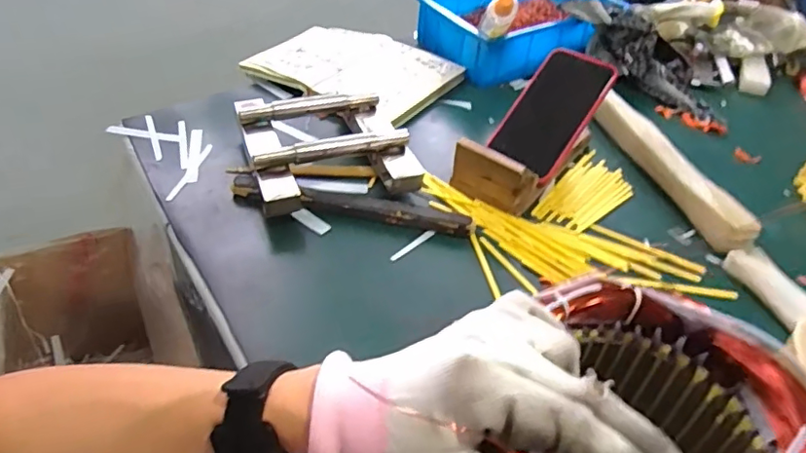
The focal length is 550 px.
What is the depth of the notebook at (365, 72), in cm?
84.8
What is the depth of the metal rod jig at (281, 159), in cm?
65.2
